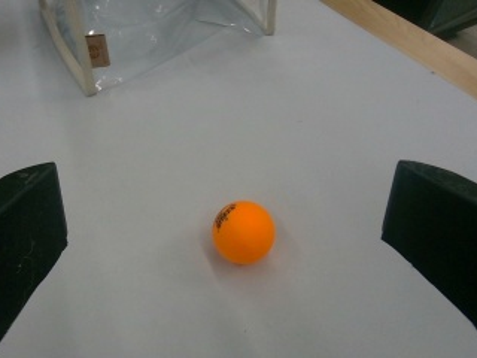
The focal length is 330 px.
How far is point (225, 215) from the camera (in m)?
0.200
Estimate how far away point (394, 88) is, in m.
0.323
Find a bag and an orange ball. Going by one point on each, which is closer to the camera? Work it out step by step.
Bag: at (117, 36), depth: about 39.1 cm
Orange ball: at (243, 231), depth: about 19.4 cm
Compare the depths: 19.4 < 39.1
Closer: orange ball
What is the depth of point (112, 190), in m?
0.256
